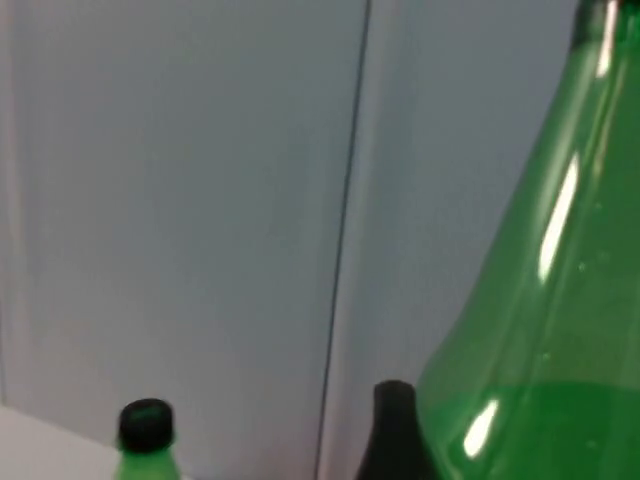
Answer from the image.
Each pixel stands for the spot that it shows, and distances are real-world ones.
direct distance the spot at pixel (94, 425)–the spot at pixel (367, 427) = 328 millimetres.
dist the spot at pixel (136, 348) to the spot at pixel (161, 192) = 172 millimetres.
the spot at pixel (136, 348) depth estimate = 610 millimetres.
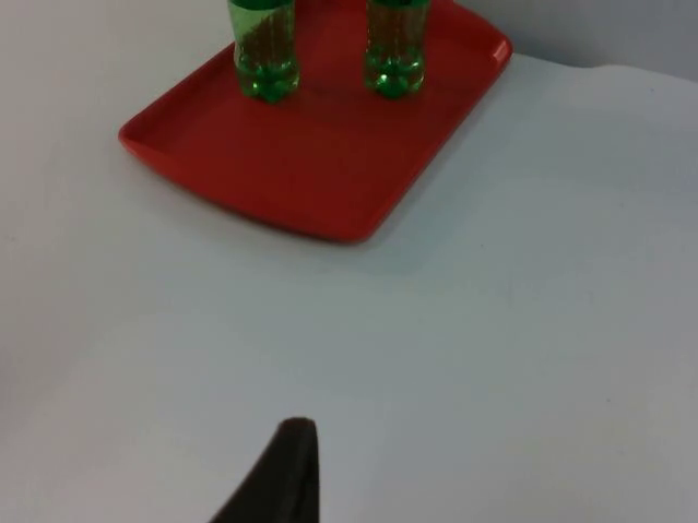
direct distance the spot at pixel (446, 97)–the spot at pixel (603, 337) = 300 millimetres.
dist the spot at pixel (499, 441) to the spot at pixel (377, 283) = 150 millimetres.
the spot at pixel (499, 441) depth estimate = 419 millimetres.
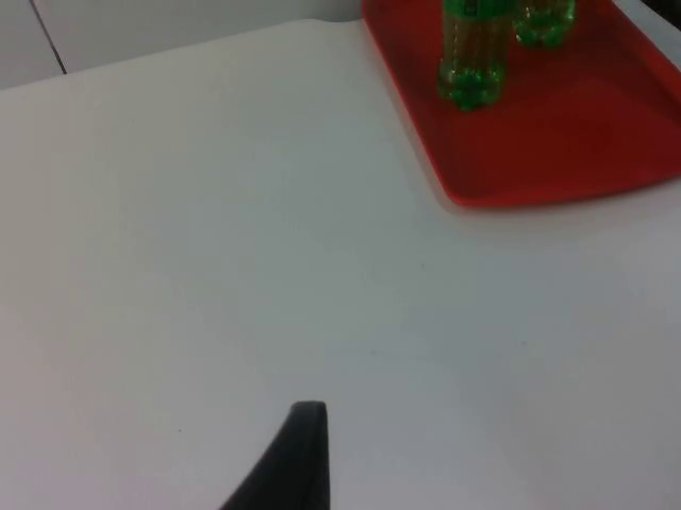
direct distance the spot at pixel (330, 100)–the spot at pixel (119, 200) = 224 millimetres.
dist the spot at pixel (308, 384) to the spot at pixel (374, 383) = 45 millimetres.
the spot at pixel (119, 200) depth estimate = 577 millimetres.
